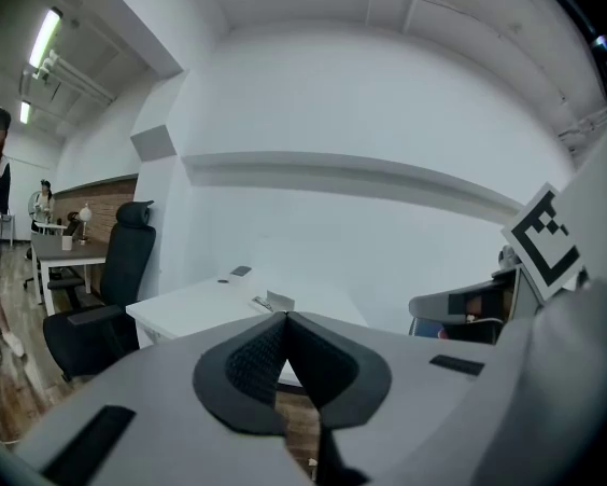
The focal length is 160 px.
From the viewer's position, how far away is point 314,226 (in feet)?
2.68

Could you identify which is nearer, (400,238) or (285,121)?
(285,121)

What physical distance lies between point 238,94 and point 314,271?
109.1 centimetres

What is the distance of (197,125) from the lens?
69.4cm

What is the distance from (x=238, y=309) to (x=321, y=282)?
447mm

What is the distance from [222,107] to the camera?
2.233ft

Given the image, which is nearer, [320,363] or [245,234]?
[320,363]

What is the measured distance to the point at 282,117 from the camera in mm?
663

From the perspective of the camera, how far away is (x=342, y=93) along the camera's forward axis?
25.22 inches

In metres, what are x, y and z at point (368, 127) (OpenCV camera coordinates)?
(0.317, -0.534, 0.641)

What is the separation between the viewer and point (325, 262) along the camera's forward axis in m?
0.82

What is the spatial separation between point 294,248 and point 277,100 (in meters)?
0.79

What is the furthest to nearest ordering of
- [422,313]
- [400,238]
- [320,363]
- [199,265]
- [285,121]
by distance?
[199,265], [400,238], [285,121], [422,313], [320,363]

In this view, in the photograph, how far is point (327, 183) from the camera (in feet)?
2.61

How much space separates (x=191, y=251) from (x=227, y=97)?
974 millimetres

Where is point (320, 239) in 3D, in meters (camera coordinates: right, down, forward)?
(0.084, -0.016, 0.819)

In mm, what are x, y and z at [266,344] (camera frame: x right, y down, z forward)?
(-20, 58, 83)

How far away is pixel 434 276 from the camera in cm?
78.3

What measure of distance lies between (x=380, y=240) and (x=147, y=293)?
1356 millimetres

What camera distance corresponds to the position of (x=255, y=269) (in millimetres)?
855

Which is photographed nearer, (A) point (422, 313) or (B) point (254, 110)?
(A) point (422, 313)

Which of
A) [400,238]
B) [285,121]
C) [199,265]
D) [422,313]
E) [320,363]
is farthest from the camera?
[199,265]

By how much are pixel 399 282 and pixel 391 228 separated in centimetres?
28.9
